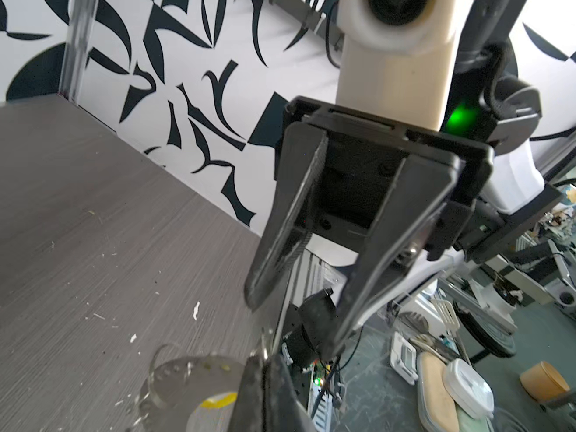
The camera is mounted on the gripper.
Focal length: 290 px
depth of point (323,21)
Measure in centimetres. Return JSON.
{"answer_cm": 56.2}
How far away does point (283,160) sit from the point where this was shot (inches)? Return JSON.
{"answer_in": 5.1}
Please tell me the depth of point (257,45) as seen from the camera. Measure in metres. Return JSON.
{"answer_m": 0.626}
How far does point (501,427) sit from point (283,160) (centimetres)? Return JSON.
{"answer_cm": 123.8}
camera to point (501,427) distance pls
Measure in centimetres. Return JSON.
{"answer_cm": 97.8}
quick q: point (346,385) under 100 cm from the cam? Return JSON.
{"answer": true}
